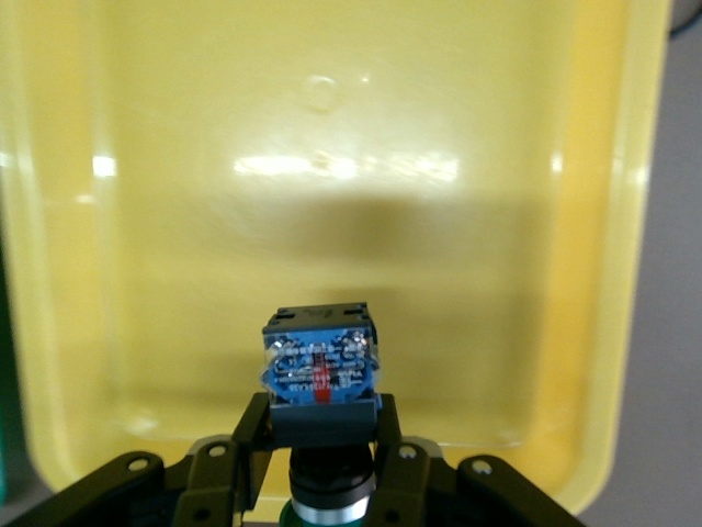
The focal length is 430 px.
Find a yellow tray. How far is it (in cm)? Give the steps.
Pixel: (217, 164)
Endpoints: (8, 255), (636, 255)
Apparent span = 636 - 8 = 628 px
Physical span ≈ 26.4 cm
Depth = focal length * physical span / apparent span = 430 * 26.4 / 628 = 18.1 cm
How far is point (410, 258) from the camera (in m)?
0.202
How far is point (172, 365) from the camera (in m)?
0.215
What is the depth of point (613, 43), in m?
0.169
